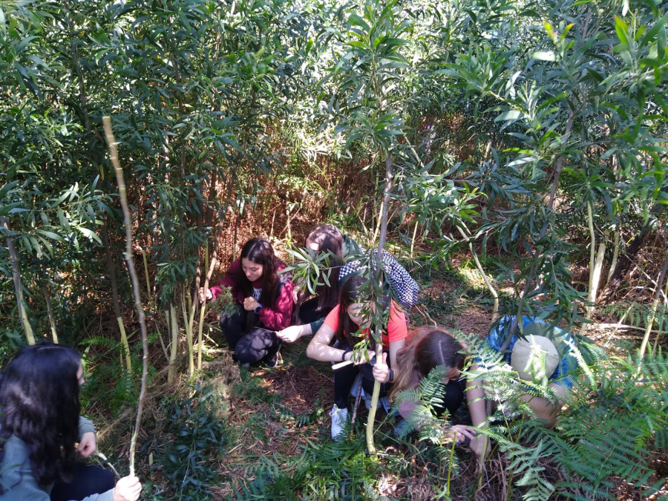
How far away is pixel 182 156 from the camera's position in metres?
2.03

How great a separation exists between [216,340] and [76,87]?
1768 mm

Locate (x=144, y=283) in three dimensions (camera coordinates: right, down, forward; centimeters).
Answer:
(-132, 23, 302)

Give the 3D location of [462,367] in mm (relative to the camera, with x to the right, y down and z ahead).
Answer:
(605, 551, 2043)

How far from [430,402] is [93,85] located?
6.73ft

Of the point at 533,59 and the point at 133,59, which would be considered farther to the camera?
the point at 133,59

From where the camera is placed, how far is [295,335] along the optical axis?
2.69m

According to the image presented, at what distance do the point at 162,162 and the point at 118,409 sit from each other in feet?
4.33

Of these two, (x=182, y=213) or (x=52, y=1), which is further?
(x=182, y=213)

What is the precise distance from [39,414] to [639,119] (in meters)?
1.90

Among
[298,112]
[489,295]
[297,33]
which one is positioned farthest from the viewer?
[489,295]

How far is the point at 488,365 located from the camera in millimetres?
1636

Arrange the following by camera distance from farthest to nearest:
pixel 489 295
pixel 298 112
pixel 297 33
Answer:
pixel 489 295 → pixel 298 112 → pixel 297 33

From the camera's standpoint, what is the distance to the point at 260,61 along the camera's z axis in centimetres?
192

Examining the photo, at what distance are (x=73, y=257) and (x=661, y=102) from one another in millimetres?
2396

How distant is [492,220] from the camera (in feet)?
5.29

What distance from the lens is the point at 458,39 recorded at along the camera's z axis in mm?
1870

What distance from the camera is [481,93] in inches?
52.1

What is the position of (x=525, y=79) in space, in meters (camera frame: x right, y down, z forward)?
(0.79, -0.71, 1.81)

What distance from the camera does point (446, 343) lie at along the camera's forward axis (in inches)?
80.4

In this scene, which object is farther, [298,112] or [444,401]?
[298,112]

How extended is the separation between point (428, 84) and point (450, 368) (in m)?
1.47

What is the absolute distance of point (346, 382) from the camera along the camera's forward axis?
2.33 m
